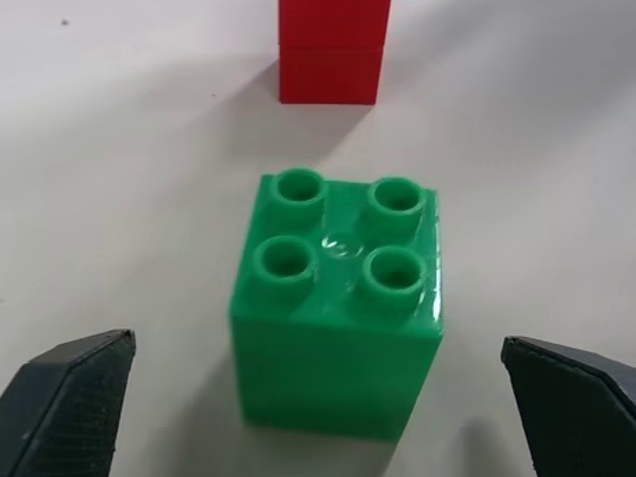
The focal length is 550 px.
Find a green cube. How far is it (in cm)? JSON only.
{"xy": [338, 309], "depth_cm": 8.0}
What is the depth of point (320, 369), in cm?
8.7
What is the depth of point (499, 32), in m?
0.188
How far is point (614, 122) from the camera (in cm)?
15.8
